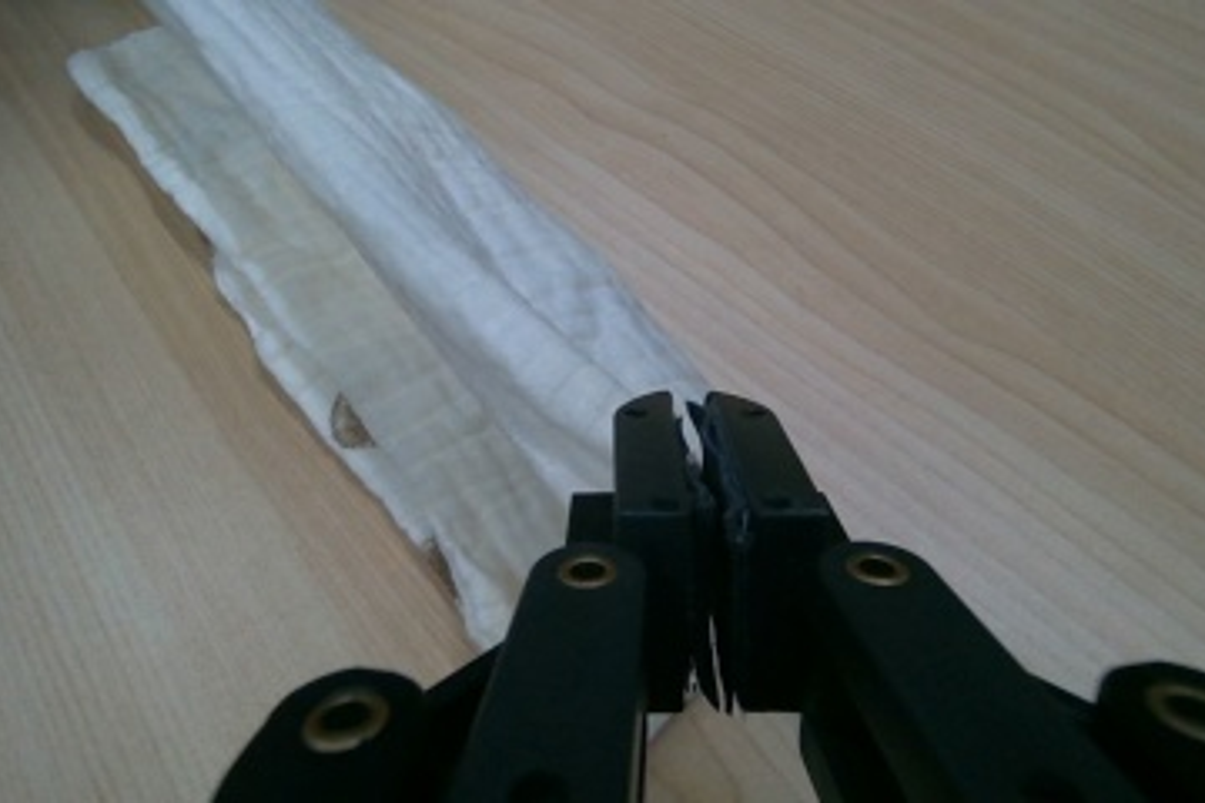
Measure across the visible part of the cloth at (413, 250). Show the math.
Actual span: about 8.7 cm
Opposite edges: (265, 364), (507, 179)
Span in the image = sqrt((507 - 265)^2 + (364 - 179)^2) = 305 px
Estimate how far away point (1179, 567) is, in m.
0.156
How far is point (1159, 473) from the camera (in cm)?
16.8
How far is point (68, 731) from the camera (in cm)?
14.2
